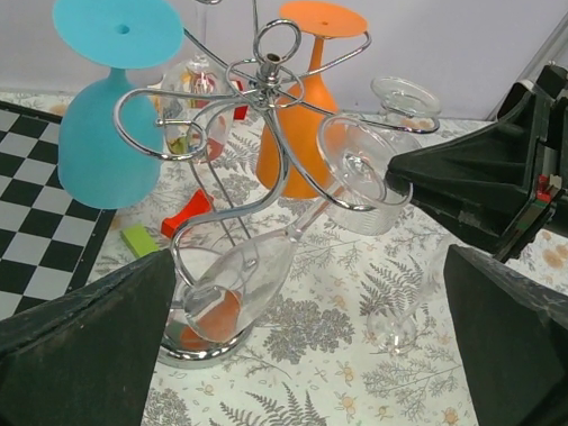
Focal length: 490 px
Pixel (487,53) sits 90.3 cm from the camera.
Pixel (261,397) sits 52.5 cm from the camera.
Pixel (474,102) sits 101.0 cm from the camera.
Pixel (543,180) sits 25.8 cm from the camera.
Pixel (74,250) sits 54.4 cm from the camera.
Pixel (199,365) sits 52.1 cm from the camera.
